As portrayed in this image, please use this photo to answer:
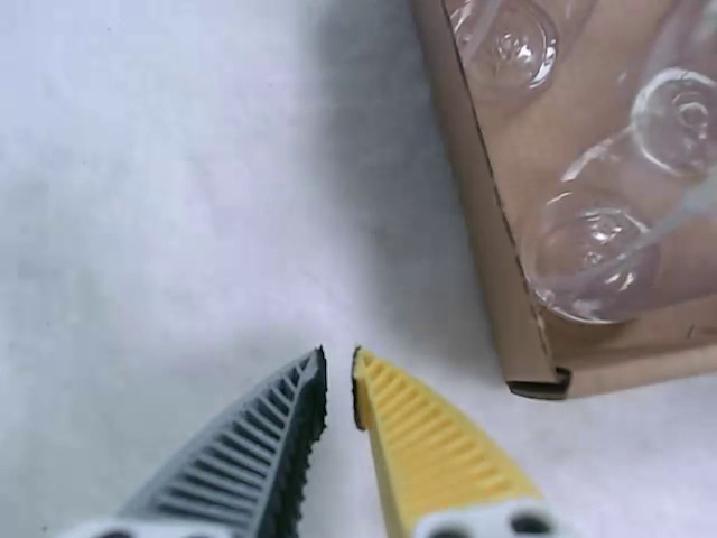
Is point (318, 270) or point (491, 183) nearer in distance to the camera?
point (491, 183)

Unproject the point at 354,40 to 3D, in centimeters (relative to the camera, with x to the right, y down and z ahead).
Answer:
(-0.2, -8.3, 18.4)

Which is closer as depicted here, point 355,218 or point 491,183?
point 491,183

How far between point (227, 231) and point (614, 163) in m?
0.130

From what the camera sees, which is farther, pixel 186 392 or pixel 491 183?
pixel 186 392

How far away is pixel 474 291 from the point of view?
0.163 m

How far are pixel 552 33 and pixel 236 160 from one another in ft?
0.383

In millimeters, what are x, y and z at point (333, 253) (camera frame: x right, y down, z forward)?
(-9, -6, 167)

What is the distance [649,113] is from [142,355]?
18.4cm

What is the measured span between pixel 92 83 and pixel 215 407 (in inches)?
4.93

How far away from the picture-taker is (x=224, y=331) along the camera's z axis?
163mm

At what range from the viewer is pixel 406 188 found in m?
0.171

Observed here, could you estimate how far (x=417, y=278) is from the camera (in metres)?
0.164

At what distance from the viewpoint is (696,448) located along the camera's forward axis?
15.2 cm

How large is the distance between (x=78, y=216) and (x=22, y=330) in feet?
0.135

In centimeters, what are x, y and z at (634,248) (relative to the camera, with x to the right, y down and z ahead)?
(8.7, -0.7, 16.0)

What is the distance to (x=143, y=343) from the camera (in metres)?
0.163

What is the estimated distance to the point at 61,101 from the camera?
7.23 inches

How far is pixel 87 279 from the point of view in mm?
168

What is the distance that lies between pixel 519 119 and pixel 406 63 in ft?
0.147

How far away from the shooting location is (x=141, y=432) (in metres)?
0.158
